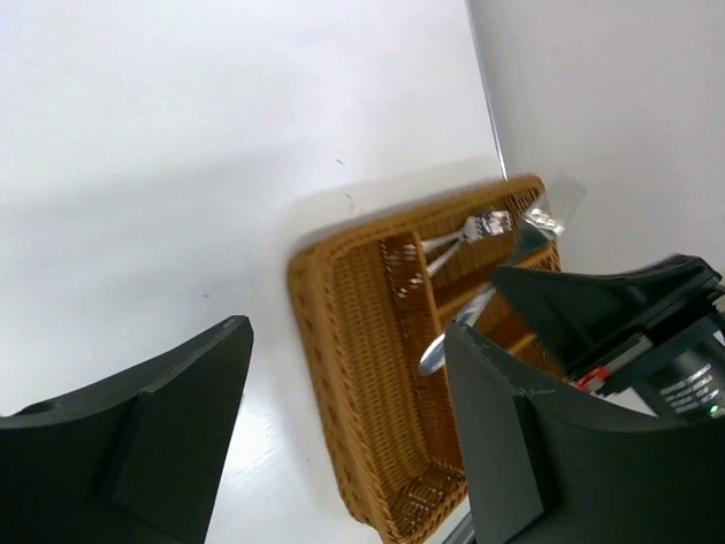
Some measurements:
Is the tray @ 363,343 less than 63 centimetres from the camera? Return a boolean.
Answer:
True
I'd like the distance from the camera to the spot at 234,365. I need it in centimetres. Just the number.
Answer:
13.5
Distance from the spot at 234,365 to the tray @ 363,343? I need it in centimetres. Just the number.
Answer:
31.0
Is it the spot at 396,219 or the spot at 514,71 that's farther from the camera?
Answer:
spot at 514,71
Which one is more in the foreground, the spot at 259,201 or the spot at 619,81?
Answer:
spot at 259,201
